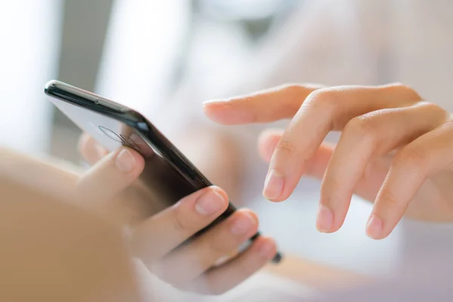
Measured from the camera, the black smartphone at column 140, row 139 is 303 mm away.
Measured from the camera, point column 166, row 231 is 338 mm away.
Measured from the camera, point column 72, row 249 is 244 mm away.
Measured from the camera, point column 358, row 100 is 341 mm away.
Measured from the camera, point column 28, row 212 is 241 mm away.
The black smartphone at column 140, row 139 and point column 28, row 212 are 77 mm apart.
distance from point column 166, row 231 to point column 72, row 249 is roughly 98 mm
